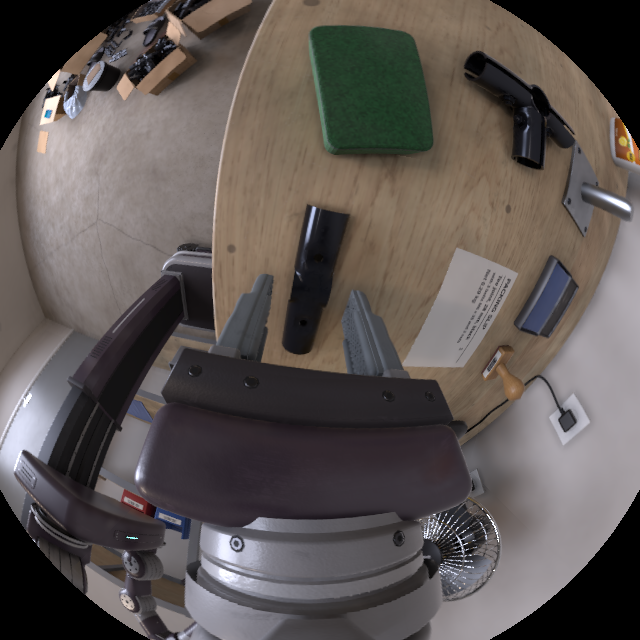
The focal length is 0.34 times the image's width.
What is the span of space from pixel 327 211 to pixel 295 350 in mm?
126

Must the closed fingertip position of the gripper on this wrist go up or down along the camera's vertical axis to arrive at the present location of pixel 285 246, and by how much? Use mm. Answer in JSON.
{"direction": "up", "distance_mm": 41}

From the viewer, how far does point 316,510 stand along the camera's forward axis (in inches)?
1.33

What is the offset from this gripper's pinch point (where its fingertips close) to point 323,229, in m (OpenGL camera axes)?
(0.010, 0.046, 0.014)

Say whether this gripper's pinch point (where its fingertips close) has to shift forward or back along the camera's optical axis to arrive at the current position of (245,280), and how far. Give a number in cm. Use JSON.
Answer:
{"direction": "forward", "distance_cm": 2.1}

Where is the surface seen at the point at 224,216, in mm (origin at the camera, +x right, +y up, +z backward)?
(-72, 78, -141)

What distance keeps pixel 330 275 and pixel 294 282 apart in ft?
0.09

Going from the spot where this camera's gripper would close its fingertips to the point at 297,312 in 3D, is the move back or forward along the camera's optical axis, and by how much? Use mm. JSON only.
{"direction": "forward", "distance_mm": 27}

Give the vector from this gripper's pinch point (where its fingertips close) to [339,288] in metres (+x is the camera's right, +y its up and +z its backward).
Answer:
(0.024, 0.012, -0.029)

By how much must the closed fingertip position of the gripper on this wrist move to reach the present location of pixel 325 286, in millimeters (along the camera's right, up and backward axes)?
(11, 11, -14)

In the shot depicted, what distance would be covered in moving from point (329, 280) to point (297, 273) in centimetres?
2.5

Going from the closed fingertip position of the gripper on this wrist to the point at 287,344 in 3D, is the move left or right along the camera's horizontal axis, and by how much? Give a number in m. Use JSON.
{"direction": "left", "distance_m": 0.023}

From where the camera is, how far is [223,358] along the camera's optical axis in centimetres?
6.3

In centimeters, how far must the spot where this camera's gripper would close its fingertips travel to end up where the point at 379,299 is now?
7.0

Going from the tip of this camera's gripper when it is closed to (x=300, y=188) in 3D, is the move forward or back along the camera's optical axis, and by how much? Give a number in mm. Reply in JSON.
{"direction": "back", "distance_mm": 20}

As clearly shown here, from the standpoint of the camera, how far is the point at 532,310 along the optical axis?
18.5 centimetres

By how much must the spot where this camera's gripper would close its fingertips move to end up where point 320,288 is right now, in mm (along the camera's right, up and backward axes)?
(8, 10, -14)

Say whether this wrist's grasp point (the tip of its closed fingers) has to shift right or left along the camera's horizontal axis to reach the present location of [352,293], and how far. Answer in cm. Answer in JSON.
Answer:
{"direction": "right", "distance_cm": 2.9}

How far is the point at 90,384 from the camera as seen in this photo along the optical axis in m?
0.33

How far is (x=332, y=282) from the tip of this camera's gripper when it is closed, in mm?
35
